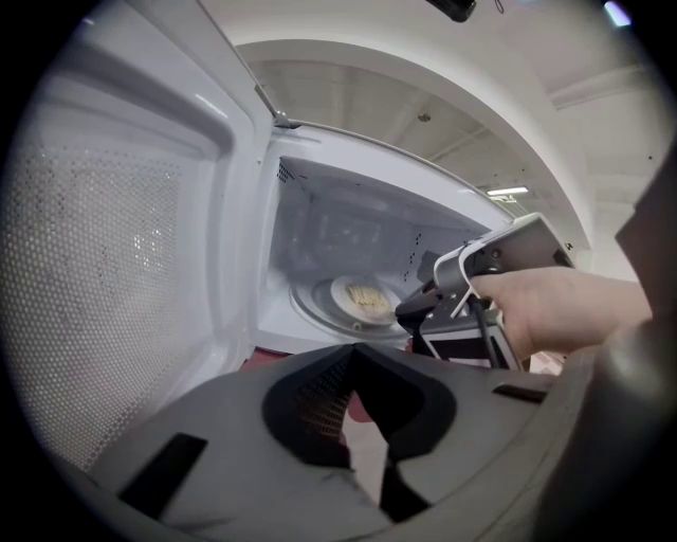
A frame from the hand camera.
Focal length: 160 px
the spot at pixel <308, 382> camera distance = 6.2 centimetres.
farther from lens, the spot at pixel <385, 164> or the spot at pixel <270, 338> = The spot at pixel <270, 338>.
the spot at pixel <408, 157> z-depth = 12.3 centimetres.
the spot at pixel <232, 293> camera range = 10.9 centimetres.
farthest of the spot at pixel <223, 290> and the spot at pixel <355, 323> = The spot at pixel <355, 323>.
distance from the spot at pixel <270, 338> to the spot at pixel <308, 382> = 12.2 centimetres.
